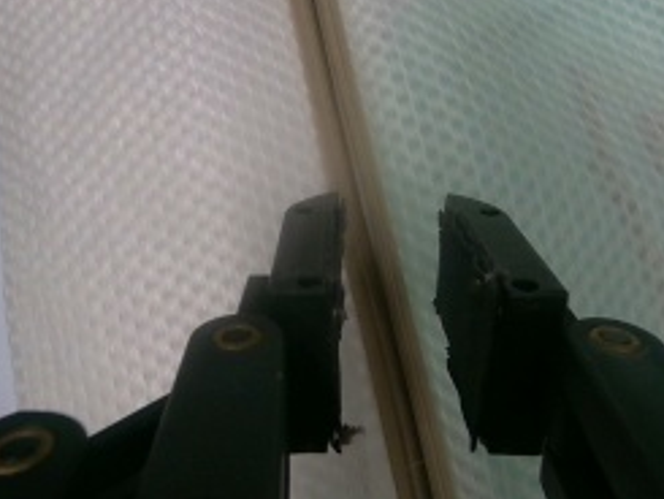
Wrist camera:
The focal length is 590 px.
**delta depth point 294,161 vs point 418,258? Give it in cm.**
2.1

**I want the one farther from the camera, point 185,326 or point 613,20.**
point 613,20

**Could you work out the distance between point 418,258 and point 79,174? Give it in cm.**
8.3

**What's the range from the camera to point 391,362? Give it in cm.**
13.4

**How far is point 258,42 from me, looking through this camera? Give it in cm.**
14.8

